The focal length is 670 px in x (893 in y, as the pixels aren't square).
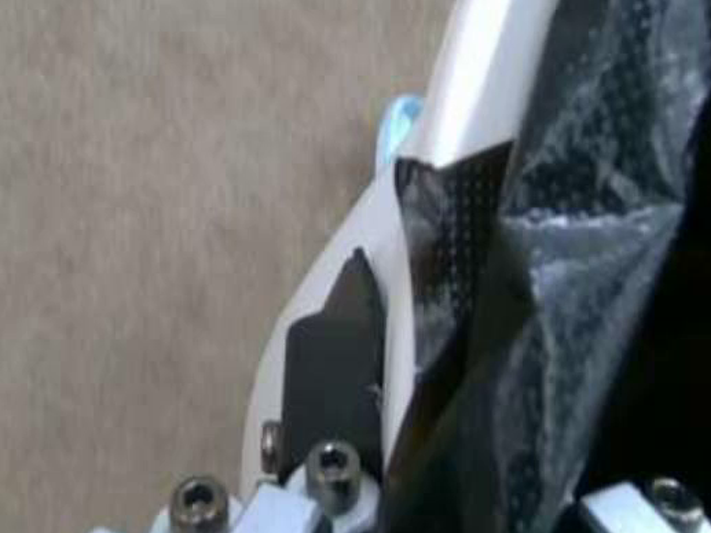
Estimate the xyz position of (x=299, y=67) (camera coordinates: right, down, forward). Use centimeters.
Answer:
(-4.9, -12.6, 57.3)

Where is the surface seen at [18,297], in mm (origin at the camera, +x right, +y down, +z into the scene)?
(-198, 14, 381)

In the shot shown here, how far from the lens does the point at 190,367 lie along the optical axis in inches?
16.15

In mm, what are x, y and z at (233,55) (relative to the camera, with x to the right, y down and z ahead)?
(-100, -128, 544)

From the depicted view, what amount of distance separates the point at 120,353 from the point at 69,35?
0.199m

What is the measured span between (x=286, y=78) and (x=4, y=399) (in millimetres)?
299

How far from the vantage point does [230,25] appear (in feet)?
1.828

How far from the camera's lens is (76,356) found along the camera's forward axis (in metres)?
0.381

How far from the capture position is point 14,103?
43.6 cm

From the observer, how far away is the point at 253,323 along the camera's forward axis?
0.445 m

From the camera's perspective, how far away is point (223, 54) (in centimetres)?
54.0

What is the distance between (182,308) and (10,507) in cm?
13.6

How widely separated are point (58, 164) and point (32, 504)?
17.3 centimetres

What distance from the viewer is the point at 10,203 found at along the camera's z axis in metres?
0.404

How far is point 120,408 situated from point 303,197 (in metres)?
0.193

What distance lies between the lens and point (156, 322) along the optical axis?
0.413 m

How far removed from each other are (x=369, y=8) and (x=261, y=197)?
0.760 ft

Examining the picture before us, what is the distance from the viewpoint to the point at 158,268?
1.412 ft
